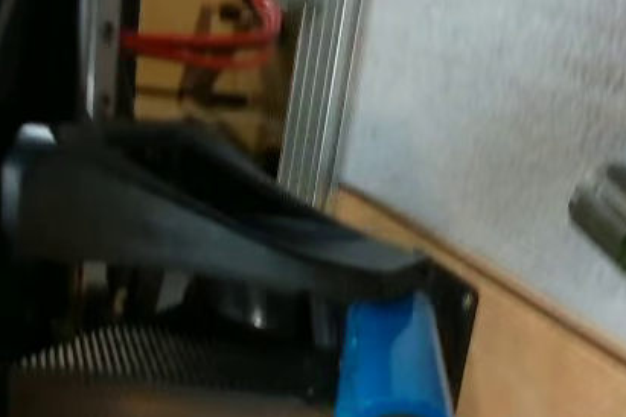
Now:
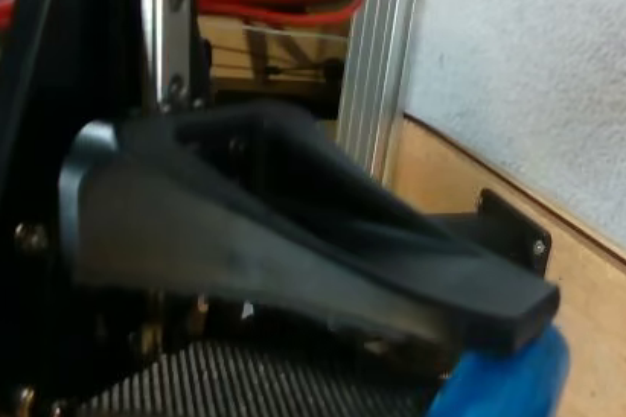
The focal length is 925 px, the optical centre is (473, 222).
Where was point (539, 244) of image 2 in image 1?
[468, 298]
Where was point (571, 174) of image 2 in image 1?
[496, 233]
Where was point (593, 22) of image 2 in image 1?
[512, 94]
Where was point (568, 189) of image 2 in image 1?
[494, 247]
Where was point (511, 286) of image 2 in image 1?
moved
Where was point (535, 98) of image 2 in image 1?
[461, 165]
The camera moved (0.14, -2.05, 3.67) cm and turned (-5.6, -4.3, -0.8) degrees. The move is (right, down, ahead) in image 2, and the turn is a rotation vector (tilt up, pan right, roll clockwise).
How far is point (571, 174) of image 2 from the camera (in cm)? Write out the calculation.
Same point in image 1: (496, 233)
Lens distortion: small
Corrected for the turn = (496, 233) rotated by (5.6, 4.3, 0.8) degrees = (566, 143)
Parallax in y = 143 − 174 = -31 px
Pixels from centre = 143 − 222 = -79 px
Depth = (focal length × move down − pixels from centre × move ahead) ÷ parallax = (925 × (-2.05) − (-79) × 3.67) ÷ (-31) = (-1896.25 − (-289.93)) ÷ (-31) = -1606.32 ÷ (-31) = 51.8 cm
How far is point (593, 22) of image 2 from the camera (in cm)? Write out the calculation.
Same point in image 1: (512, 94)
Lens distortion: small
Corrected for the turn = (512, 94) rotated by (5.6, 4.3, 0.8) degrees = (586, 0)
Parallax in y = 0 − 22 = -22 px
Pixels from centre = 0 − 222 = -222 px
Depth = (focal length × move down − pixels from centre × move ahead) ÷ parallax = (925 × (-2.05) − (-222) × 3.67) ÷ (-22) = (-1896.25 − (-814.74)) ÷ (-22) = -1081.51 ÷ (-22) = 49.2 cm
